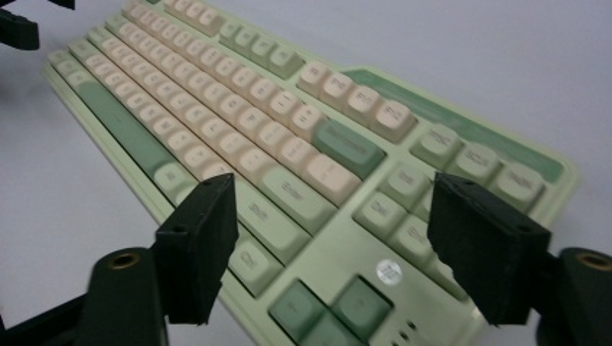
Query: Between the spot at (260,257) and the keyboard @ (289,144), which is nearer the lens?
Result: In this photo, of the keyboard @ (289,144) and the spot at (260,257), the one closer to the camera is the spot at (260,257).
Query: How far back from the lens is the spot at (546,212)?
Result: Looking through the camera, the spot at (546,212) is about 13.4 centimetres away.
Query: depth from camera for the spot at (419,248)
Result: Seen from the camera, the spot at (419,248) lies at a depth of 13.0 centimetres.
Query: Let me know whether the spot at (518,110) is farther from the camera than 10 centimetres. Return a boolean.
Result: true
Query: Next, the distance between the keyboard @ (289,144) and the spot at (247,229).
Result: The real-world distance between the keyboard @ (289,144) and the spot at (247,229) is approximately 5.0 centimetres.
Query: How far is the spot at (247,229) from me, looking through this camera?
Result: The depth of the spot at (247,229) is 15.3 centimetres.
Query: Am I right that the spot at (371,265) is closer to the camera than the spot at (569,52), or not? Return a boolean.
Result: true
